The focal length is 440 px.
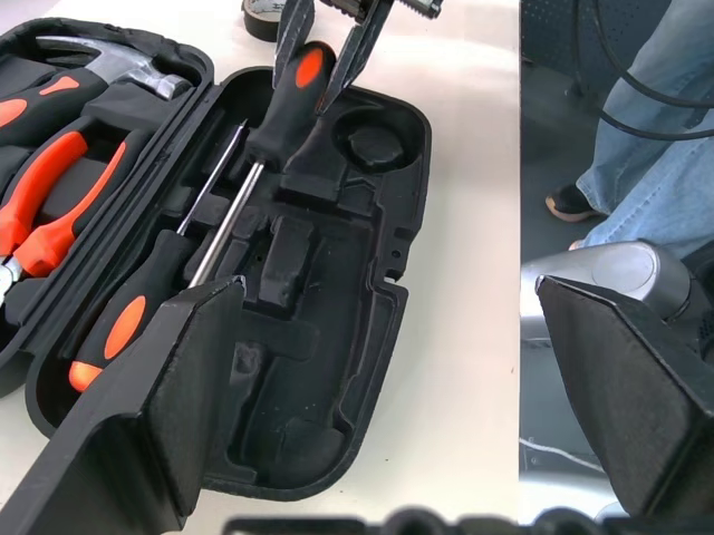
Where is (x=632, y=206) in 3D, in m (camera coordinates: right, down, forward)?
(0.575, -0.133, 0.910)

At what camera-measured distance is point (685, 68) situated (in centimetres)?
79.8

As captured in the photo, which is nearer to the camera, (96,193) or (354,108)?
(96,193)

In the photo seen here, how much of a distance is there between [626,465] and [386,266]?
5.93 inches

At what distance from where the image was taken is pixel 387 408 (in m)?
0.210

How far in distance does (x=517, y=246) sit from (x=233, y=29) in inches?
11.20

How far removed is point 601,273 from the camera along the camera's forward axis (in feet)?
1.330

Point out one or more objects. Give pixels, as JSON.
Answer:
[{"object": "small dark tape roll", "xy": [262, 15]}]

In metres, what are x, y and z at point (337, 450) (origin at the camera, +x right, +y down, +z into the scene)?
(-0.008, 0.073, 0.177)

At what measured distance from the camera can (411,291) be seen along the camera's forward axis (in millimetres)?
244

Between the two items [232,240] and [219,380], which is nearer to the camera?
[219,380]

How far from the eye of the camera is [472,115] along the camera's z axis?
332 mm

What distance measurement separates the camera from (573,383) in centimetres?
8.7

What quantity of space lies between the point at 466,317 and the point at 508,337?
24 millimetres

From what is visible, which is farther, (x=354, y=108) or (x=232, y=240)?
(x=354, y=108)

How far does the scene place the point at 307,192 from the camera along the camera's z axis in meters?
0.250

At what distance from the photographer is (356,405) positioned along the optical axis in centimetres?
18.4

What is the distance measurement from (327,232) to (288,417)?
0.103 meters
